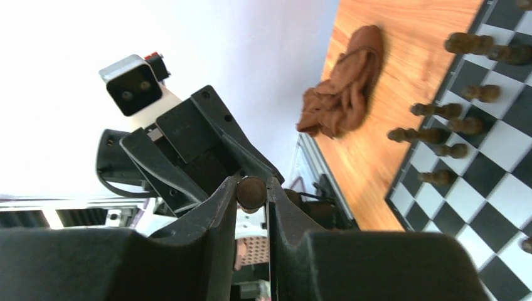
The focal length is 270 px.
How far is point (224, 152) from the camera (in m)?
0.257
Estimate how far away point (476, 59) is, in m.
0.246
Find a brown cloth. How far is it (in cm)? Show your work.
Location: (335, 100)
Edge pixels: (324, 134), (360, 28)
Apparent size = sqrt((360 - 324)^2 + (134 - 28)^2) = 112 px
Physical size ≈ 20.8 cm
Distance from the camera = focal length * physical size / apparent size = 270 * 20.8 / 112 = 50.1 cm
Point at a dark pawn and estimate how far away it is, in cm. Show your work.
Location: (457, 150)
Edge pixels: (435, 151), (467, 151)
Apparent size = 467 - 435 = 32 px
Physical size ≈ 3.1 cm
Distance from the camera = focal length * physical size / apparent size = 270 * 3.1 / 32 = 26.2 cm
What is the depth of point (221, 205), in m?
0.100
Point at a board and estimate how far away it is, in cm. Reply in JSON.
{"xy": [475, 209], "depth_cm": 24.5}
